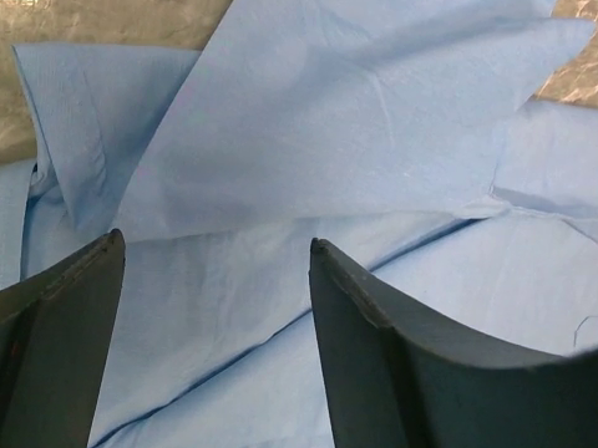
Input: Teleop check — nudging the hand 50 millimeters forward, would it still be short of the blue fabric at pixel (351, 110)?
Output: Yes.
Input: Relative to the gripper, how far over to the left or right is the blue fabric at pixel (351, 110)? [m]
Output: That's 0.060 meters to the right.
